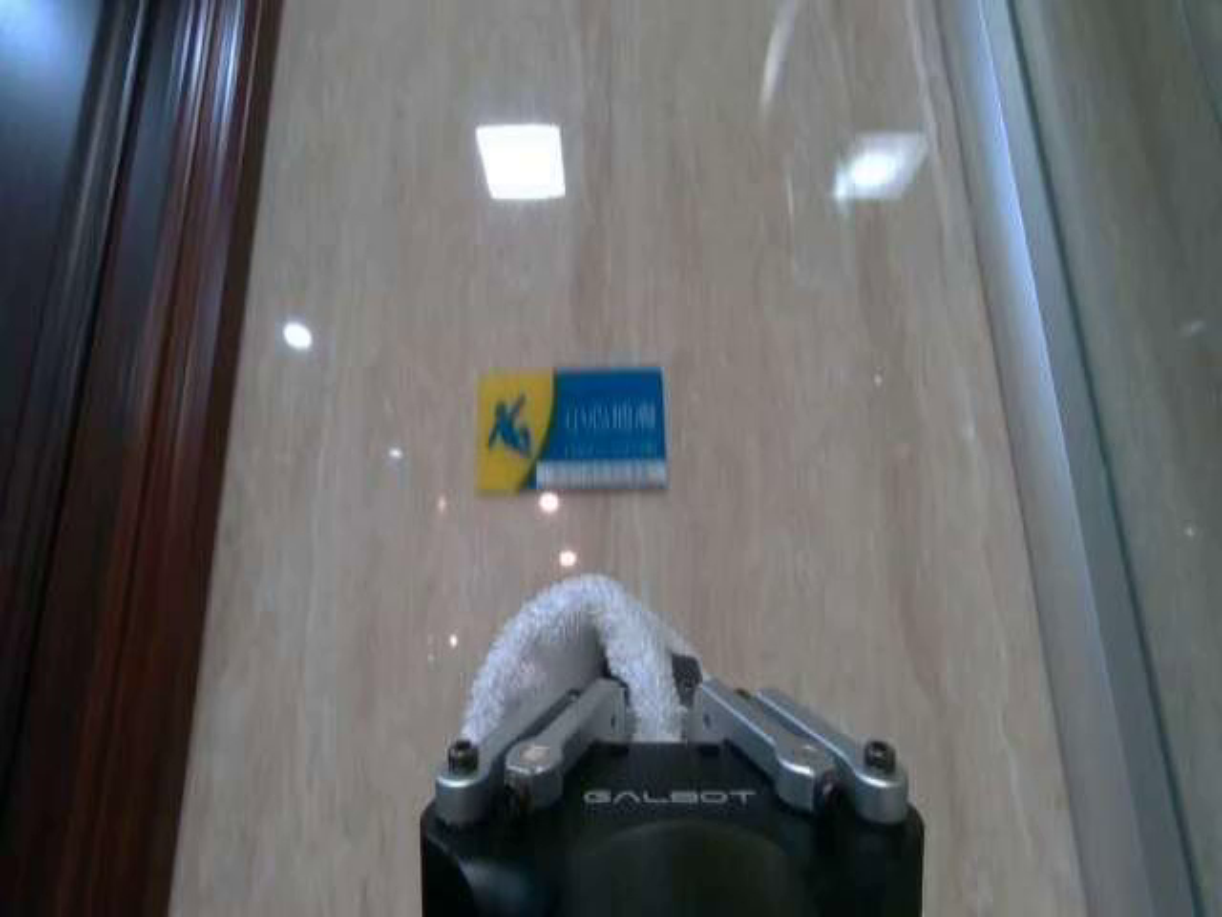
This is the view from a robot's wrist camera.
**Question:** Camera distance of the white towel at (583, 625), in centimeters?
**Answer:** About 18.9 cm from the camera.

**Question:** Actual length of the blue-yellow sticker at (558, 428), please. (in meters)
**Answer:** 0.123 m or so.

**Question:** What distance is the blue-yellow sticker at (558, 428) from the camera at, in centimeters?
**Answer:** Close to 41.1 cm.

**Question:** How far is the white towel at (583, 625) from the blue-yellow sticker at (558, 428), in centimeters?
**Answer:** Just about 23.1 cm.

